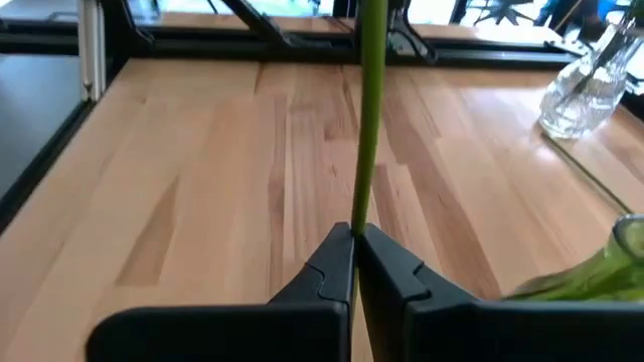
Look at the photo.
What depth does the camera see the spot at <163, 33> at?
=> Roughly 49.5 cm.
Would you say the spot at <14, 134> or the spot at <213, 264> is farther from the camera?
=> The spot at <14, 134>.
What's the camera's distance to the spot at <510, 86>?
=> Roughly 49.7 cm.
